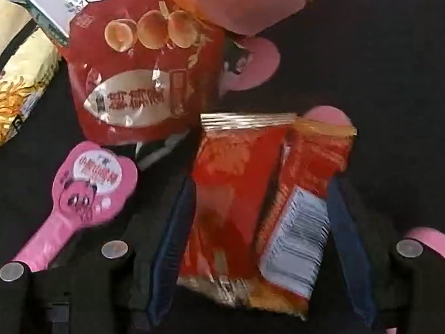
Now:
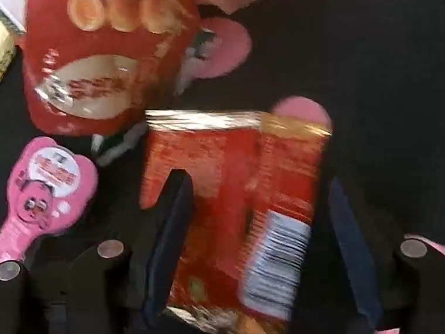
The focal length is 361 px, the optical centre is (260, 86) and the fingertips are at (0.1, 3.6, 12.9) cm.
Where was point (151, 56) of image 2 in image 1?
[183, 68]
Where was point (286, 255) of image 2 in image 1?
[309, 238]
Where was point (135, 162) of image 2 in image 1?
[183, 158]
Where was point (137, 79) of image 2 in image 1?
[173, 89]
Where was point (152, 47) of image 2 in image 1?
[184, 60]
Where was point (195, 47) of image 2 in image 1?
[230, 62]
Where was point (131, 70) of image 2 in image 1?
[166, 82]
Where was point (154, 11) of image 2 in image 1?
[180, 30]
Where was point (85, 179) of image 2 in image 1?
[127, 178]
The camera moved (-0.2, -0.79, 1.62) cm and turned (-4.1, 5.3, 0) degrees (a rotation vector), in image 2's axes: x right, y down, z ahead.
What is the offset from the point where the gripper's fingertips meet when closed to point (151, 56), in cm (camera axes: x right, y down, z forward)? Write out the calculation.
Same point in image 1: (183, 68)
Lens distortion: small
Corrected for the turn = (183, 68) rotated by (4.1, -5.3, 0) degrees = (147, 41)
Shift in y = 41 - 56 = -15 px
Pixels from centre = 41 - 86 = -45 px
Depth = (focal length * move down - pixels from centre * move ahead) / shift = (361 * (-0.79) - (-45) * 1.62) / (-15) = (-285.19 - (-72.9)) / (-15) = -212.29 / (-15) = 14.2 cm
Right of the camera = (x - centre x) * depth / focal length = (151 - 260) * 14.2 / 361 = -4.3 cm
Down from the camera = (y - centre y) * depth / focal length = (56 - 86) * 14.2 / 361 = -1.2 cm
From the fingertips = (right, down, depth) - fingertips = (-4.3, -1.2, 14.2) - (0.1, 3.6, 12.9) = (-4.4, -4.8, 1.3) cm
Is that point where the fingertips would close? no
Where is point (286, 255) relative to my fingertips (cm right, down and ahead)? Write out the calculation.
Same point in image 1: (309, 238)
Lens distortion: large, but it mostly cancels out here
Corrected for the turn = (309, 238) rotated by (4.1, -5.3, 0) degrees = (274, 207)
Shift in y = 207 - 255 = -48 px
Pixels from centre = 207 - 86 = 121 px
Depth = (focal length * move down - pixels from centre * move ahead) / shift = (361 * (-0.79) - 121 * 1.62) / (-48) = (-285.19 - 196.02) / (-48) = -481.21 / (-48) = 10.0 cm
Right of the camera ~ 0.8 cm
Down from the camera ~ 5.1 cm
From the fingertips = (right, down, depth) - fingertips = (0.8, 5.1, 10.0) - (0.1, 3.6, 12.9) = (0.7, 1.5, -2.9) cm
Is that point where the fingertips would close? maybe
